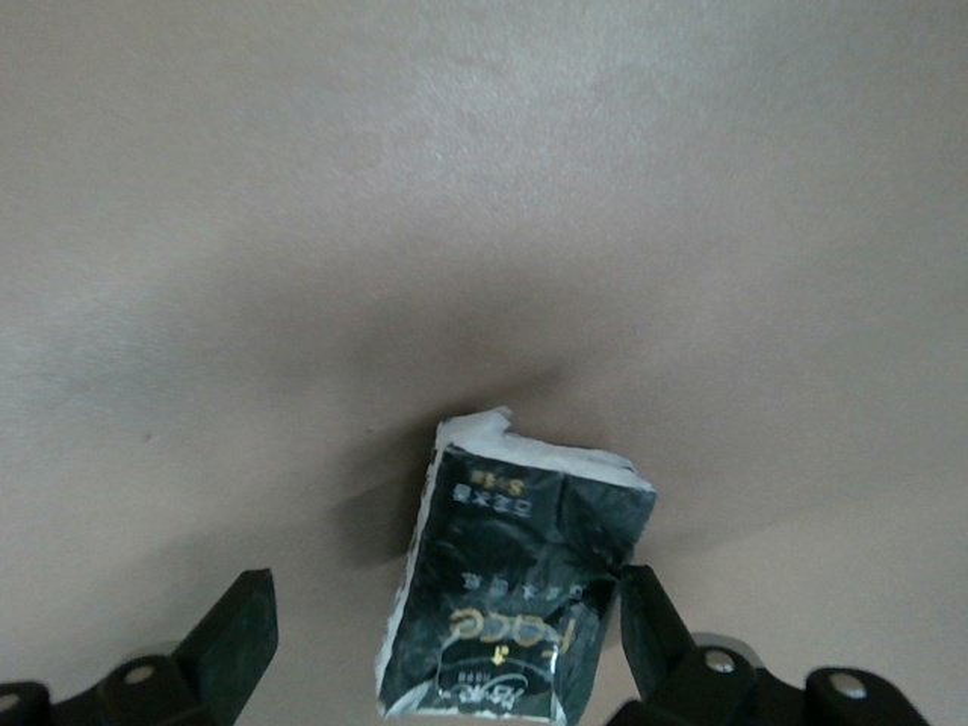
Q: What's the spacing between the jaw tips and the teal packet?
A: 3.8 cm
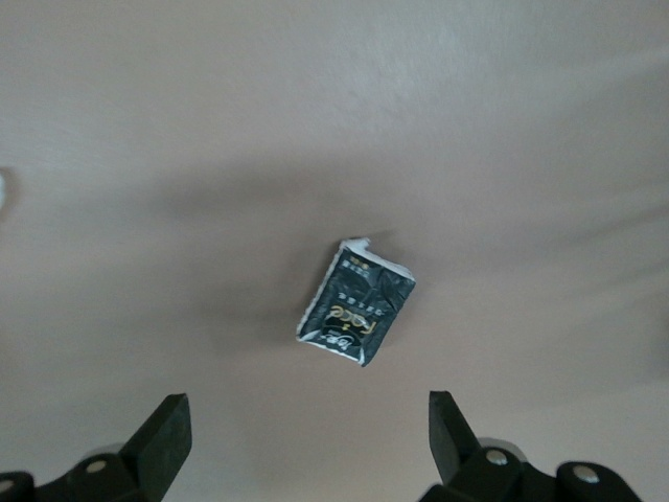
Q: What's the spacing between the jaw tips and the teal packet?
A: 11.3 cm
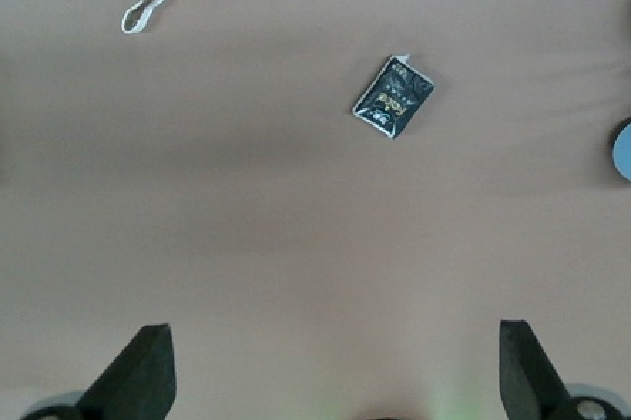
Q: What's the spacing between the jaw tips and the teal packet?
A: 42.7 cm
